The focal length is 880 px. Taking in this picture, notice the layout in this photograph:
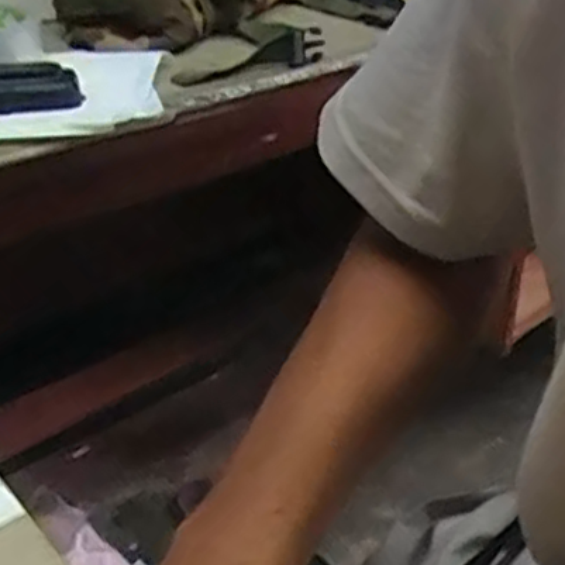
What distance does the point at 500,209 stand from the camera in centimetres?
36.5

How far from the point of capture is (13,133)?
588mm

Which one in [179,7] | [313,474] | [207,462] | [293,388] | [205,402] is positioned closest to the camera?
[313,474]

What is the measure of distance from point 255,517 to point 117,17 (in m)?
0.532

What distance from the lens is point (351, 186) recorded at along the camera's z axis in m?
0.427

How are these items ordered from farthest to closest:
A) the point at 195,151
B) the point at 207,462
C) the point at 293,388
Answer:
the point at 207,462 → the point at 195,151 → the point at 293,388

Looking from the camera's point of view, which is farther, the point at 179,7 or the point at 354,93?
the point at 179,7

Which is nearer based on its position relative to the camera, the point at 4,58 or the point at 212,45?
the point at 4,58

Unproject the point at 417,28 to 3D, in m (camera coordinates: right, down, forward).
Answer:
(0.062, -0.116, 0.396)

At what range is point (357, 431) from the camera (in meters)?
0.381

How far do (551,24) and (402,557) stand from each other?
29.8 cm

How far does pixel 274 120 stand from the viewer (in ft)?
2.428

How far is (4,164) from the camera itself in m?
0.587

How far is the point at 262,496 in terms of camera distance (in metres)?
0.350

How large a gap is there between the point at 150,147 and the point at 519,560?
399 mm

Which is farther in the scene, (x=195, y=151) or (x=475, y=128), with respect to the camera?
(x=195, y=151)

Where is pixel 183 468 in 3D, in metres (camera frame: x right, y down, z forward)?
(-0.158, 0.297, 1.430)

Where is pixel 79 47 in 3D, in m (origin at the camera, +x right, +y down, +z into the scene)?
(-0.168, -0.195, 0.720)

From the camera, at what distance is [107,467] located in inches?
58.21

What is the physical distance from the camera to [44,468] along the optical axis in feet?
4.522

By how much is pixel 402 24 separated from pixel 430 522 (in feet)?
0.876

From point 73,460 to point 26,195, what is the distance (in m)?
0.878

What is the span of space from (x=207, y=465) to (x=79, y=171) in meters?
0.903
